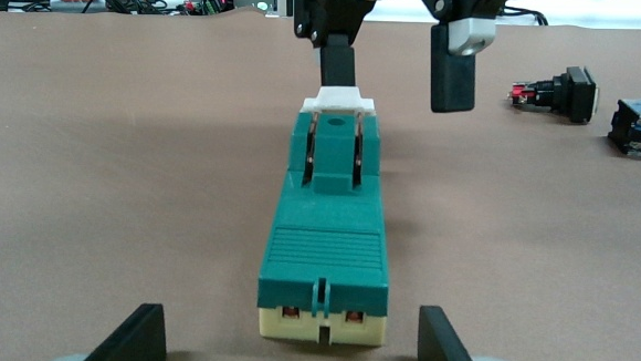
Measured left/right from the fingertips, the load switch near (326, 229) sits 0.013 m right.
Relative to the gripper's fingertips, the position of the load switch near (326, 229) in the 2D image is higher.
